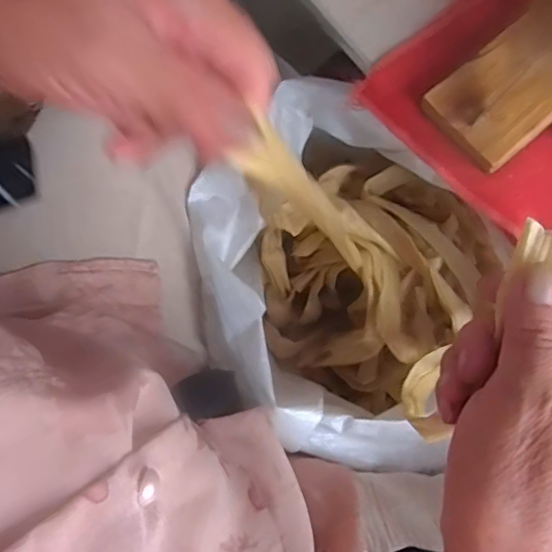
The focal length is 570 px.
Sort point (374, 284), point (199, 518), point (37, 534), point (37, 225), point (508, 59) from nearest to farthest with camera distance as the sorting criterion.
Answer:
1. point (37, 534)
2. point (199, 518)
3. point (508, 59)
4. point (37, 225)
5. point (374, 284)

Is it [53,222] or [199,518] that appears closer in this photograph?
[199,518]

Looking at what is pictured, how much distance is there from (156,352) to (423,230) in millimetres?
262

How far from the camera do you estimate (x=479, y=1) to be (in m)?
0.351

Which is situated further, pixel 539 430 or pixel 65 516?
pixel 539 430

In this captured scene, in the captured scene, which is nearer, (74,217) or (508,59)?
(508,59)

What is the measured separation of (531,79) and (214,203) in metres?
0.259

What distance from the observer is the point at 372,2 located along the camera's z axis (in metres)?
0.371

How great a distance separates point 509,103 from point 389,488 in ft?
0.924

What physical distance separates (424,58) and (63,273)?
0.283 m

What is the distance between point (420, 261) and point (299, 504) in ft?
0.810

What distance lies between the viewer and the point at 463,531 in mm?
200

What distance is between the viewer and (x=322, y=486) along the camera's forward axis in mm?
406

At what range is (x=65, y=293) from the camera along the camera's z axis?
402mm

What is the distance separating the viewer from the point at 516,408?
195 millimetres

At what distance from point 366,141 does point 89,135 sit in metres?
0.226

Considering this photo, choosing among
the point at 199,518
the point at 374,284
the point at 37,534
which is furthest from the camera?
the point at 374,284

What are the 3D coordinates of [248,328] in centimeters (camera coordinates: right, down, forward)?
(-2.0, 3.9, 43.1)

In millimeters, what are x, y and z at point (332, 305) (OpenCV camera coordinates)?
(61, 31, 600)

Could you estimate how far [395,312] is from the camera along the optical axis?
481 millimetres

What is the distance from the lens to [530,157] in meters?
0.329

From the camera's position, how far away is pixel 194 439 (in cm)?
23.4

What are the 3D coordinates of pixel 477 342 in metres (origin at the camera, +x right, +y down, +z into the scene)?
(0.085, 0.028, 0.233)
